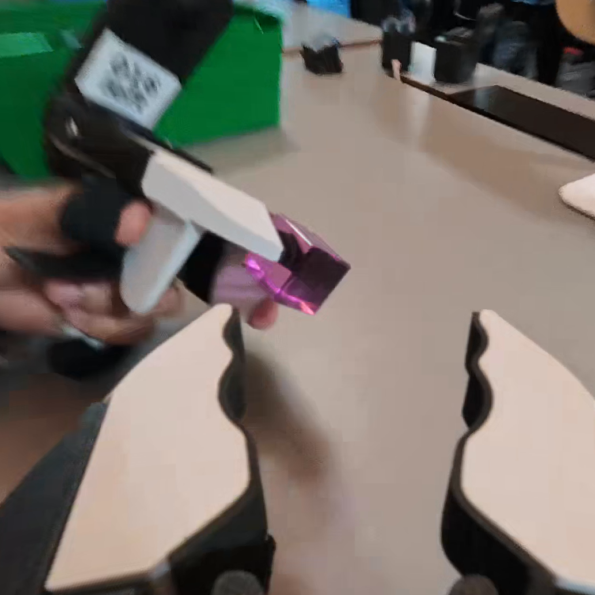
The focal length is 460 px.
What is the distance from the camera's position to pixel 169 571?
62 millimetres

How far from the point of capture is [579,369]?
23.7 centimetres

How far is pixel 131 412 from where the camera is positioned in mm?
92

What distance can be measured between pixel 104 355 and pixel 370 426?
14.5 centimetres

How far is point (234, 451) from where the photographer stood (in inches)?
3.16

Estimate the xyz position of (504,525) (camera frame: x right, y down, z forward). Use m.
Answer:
(0.031, 0.034, 0.063)

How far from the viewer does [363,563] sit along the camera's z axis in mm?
171

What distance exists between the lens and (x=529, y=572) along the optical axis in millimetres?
57

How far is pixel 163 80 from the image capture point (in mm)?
257

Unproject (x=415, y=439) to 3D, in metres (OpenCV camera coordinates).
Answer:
(0.059, 0.070, 0.213)

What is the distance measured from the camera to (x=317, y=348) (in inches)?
10.52

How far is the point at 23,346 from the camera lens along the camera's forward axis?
10.80 inches

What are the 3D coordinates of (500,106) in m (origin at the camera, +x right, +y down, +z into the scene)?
(0.263, -0.237, 0.582)
